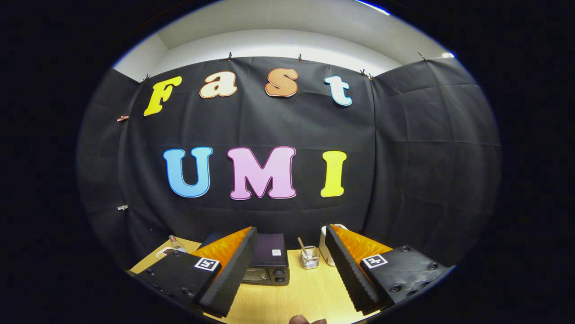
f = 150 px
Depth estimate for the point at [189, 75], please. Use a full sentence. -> The point at [189, 75] lies at roughly 23.3 inches from the camera.
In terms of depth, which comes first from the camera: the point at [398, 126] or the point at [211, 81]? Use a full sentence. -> Of the point at [211, 81] and the point at [398, 126], the one nearer the lens is the point at [211, 81].
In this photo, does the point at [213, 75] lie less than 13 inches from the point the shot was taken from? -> Nope.
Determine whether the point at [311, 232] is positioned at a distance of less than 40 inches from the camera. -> Yep.
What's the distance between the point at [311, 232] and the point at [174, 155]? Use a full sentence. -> The distance separating the point at [311, 232] and the point at [174, 155] is roughly 37.8 inches.
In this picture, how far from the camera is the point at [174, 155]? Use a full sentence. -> The photo places the point at [174, 155] at a depth of 24.9 inches.
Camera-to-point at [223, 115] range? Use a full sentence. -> Along the camera's viewing axis, the point at [223, 115] is 26.7 inches out.
